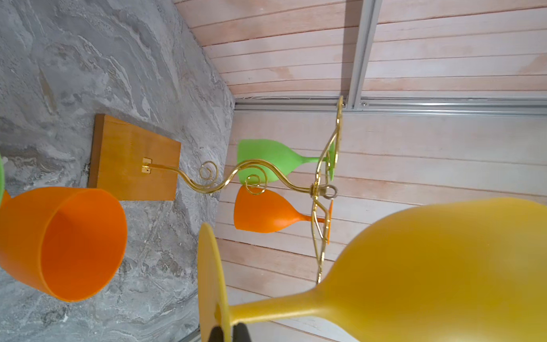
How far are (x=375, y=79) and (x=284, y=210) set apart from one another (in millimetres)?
502

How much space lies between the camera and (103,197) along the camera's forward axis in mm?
210

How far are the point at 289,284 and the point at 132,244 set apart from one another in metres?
0.528

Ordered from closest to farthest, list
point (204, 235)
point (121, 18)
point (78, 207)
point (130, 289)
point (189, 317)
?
1. point (204, 235)
2. point (78, 207)
3. point (121, 18)
4. point (130, 289)
5. point (189, 317)

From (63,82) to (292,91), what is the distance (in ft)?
2.231

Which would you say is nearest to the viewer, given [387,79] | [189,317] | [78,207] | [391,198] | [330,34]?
[78,207]

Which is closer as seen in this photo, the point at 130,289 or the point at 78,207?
the point at 78,207

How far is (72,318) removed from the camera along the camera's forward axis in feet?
1.127

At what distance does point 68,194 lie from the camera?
0.174 meters

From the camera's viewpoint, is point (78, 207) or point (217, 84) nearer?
point (78, 207)

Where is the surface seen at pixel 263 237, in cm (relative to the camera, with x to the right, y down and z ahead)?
(-4.1, 20.6, 87.7)

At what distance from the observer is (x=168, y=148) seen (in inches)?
20.44

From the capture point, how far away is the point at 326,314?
0.122 meters

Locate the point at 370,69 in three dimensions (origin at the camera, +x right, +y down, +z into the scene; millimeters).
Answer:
(240, -242, 760)

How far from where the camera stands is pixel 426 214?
13.0 centimetres

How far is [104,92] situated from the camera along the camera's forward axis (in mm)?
379

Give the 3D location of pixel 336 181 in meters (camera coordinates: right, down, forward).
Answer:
(0.186, 0.033, 0.876)

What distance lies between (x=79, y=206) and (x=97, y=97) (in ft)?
0.705

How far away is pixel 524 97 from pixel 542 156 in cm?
14.8

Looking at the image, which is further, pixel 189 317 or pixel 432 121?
pixel 432 121

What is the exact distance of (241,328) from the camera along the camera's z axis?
0.289ft

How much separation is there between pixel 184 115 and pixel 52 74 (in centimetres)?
31.3

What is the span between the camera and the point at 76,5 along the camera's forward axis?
327 mm
